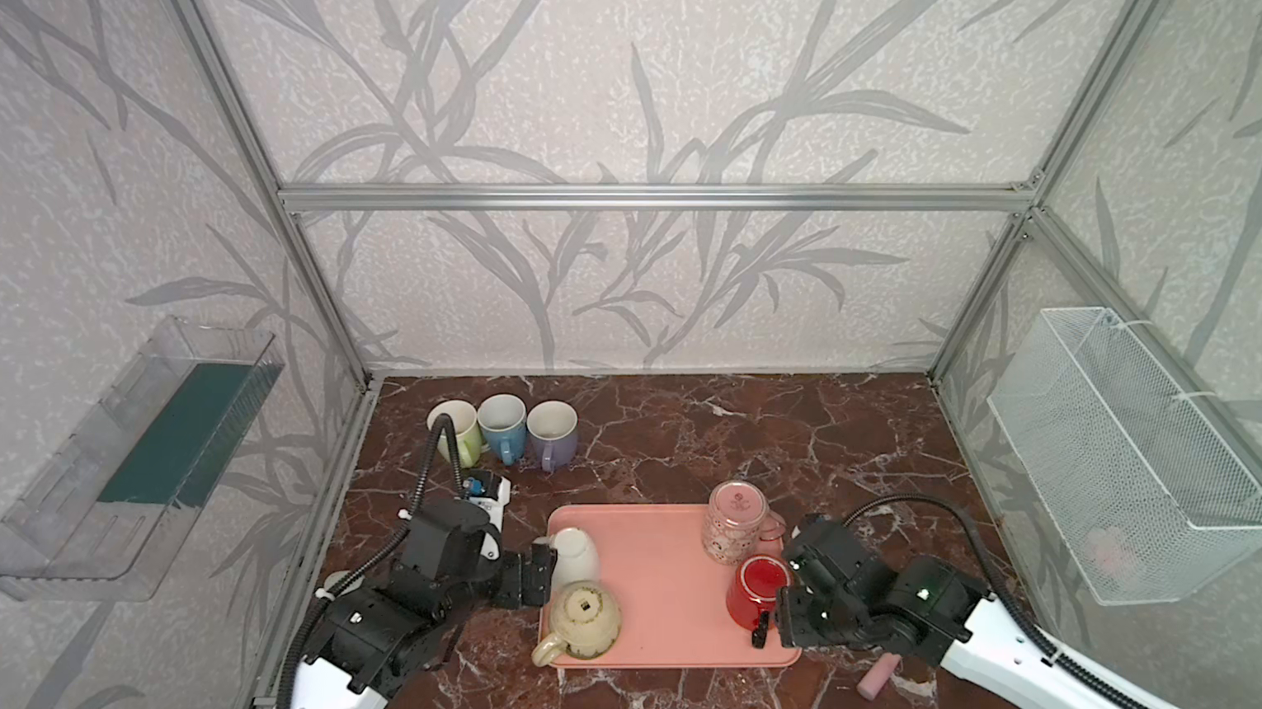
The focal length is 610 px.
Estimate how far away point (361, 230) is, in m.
1.030
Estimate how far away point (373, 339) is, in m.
1.206
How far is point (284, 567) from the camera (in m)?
1.017
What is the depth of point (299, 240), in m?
1.003
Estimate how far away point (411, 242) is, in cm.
104.8
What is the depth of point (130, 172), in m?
0.707
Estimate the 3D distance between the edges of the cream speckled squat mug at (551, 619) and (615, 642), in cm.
9.4
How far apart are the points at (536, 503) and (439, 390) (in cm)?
34.9
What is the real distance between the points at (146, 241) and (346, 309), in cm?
42.2
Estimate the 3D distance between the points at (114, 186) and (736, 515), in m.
0.865
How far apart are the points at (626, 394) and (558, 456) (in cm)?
22.1
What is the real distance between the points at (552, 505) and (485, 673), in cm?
29.0
